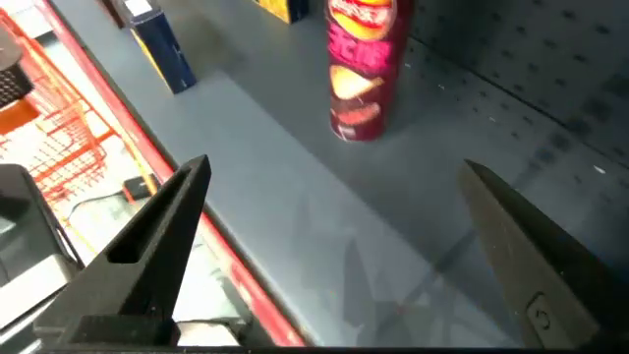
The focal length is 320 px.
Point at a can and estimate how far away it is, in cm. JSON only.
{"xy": [368, 23], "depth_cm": 24.2}
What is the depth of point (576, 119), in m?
0.291
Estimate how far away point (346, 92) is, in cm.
31.3
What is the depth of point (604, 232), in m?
0.314
